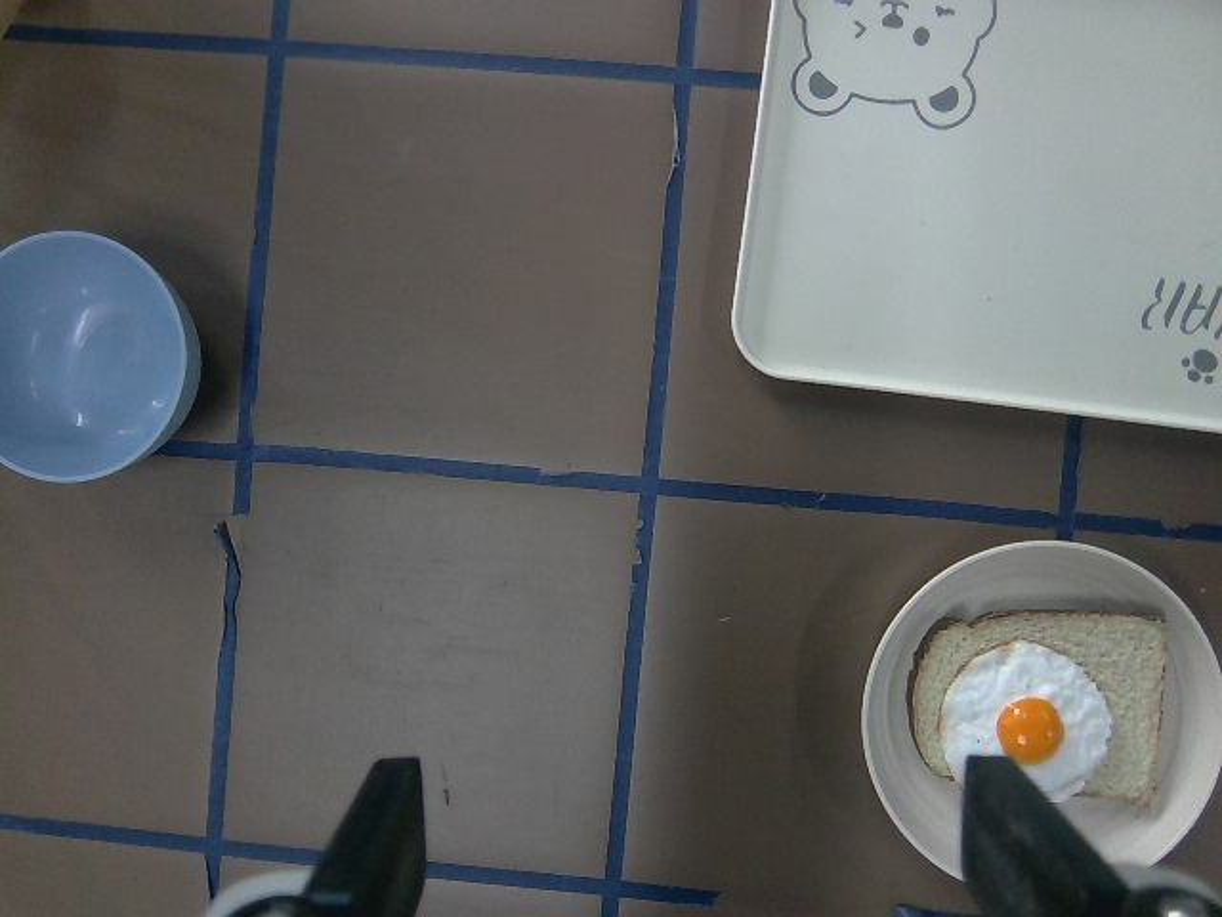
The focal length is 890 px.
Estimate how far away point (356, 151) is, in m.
0.520
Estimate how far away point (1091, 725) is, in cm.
48.2
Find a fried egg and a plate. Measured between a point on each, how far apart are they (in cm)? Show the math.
Fried egg: at (1020, 702), depth ≈ 48.2 cm
Plate: at (1028, 574), depth ≈ 49.9 cm
Difference across the image ≈ 6.9 cm
Depth difference = 49.9 - 48.2 = 1.7 cm
Straight-line distance = sqrt(difference across the image^2 + depth difference^2) = sqrt(6.9^2 + 1.7^2) = 7.1 cm
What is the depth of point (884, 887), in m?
0.517
